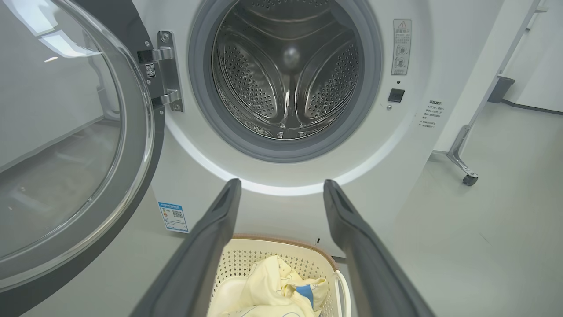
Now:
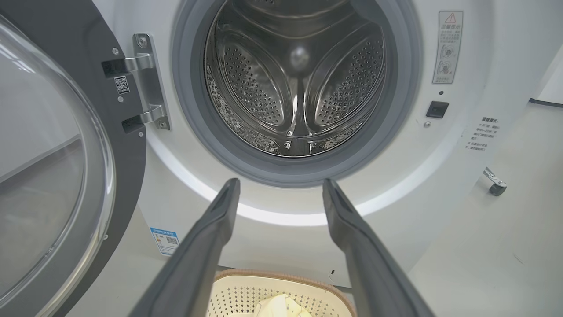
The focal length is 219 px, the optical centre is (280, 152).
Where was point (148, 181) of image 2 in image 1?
[161, 157]
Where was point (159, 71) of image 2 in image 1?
[177, 62]
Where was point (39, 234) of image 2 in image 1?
[85, 184]
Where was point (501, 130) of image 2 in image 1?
[445, 111]
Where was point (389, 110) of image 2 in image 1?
[360, 96]
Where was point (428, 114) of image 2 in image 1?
[389, 99]
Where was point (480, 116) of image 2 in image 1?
[428, 99]
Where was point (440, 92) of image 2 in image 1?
[398, 81]
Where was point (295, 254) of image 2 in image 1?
[286, 224]
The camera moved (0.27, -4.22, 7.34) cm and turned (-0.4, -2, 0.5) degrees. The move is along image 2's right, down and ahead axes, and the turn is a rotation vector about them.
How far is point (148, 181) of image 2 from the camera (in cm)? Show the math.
Same point in image 1: (161, 157)
Lens distortion: small
Corrected for the turn = (161, 157) rotated by (0.4, 2, -0.5) degrees = (171, 156)
Shift in y = 156 − 181 = -25 px
Pixels from centre = 156 − 152 = 4 px
Depth = (focal length × move down − pixels from centre × move ahead) ÷ shift = (219 × (-4.22) − 4 × 7.34) ÷ (-25) = (-924.18 − 29.36) ÷ (-25) = -953.54 ÷ (-25) = 38.1 cm
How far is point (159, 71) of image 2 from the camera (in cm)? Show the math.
Same point in image 1: (177, 62)
Lens distortion: small
Corrected for the turn = (177, 62) rotated by (0.4, 2, -0.5) degrees = (185, 62)
Shift in x = 185 − 159 = 26 px
Pixels from centre = 185 − 280 = -95 px
Depth = (focal length × move right − pixels from centre × move ahead) ÷ shift = (219 × 0.27 − (-95) × 7.34) ÷ 26 = (59.13 − (-697.3)) ÷ 26 = 756.43 ÷ 26 = 29.1 cm
